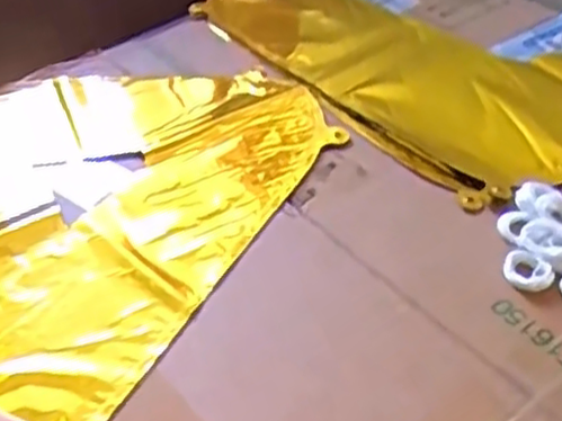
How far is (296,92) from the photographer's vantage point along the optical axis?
1.886 feet

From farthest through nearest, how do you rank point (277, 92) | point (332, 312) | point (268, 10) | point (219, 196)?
point (268, 10) → point (277, 92) → point (219, 196) → point (332, 312)

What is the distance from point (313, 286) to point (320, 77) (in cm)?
22.8

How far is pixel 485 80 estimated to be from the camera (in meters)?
0.589

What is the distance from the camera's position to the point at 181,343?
41.0 centimetres

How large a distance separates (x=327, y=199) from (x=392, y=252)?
0.063m

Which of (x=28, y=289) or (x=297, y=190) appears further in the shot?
(x=297, y=190)

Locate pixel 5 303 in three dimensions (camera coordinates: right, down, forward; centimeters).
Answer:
(-16.0, 5.4, 44.0)

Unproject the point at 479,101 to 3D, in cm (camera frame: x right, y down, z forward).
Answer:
(14.0, -7.7, 55.0)

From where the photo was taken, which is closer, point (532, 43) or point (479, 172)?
point (479, 172)

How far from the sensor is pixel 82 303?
17.19 inches

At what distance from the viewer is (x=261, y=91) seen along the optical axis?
592 mm

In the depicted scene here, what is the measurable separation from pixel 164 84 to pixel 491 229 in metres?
0.288

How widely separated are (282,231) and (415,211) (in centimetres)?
8.4

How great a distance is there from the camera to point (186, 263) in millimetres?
450

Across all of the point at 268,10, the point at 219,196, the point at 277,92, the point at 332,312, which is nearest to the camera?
the point at 332,312

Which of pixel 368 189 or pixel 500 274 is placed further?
pixel 368 189

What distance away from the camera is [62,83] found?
62.1 cm

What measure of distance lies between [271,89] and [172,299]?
0.717 ft

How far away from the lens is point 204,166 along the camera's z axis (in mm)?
505

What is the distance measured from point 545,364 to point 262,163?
0.213 m

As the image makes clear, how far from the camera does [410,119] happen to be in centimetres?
54.3

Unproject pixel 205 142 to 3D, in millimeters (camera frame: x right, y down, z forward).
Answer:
(-52, -47, 530)
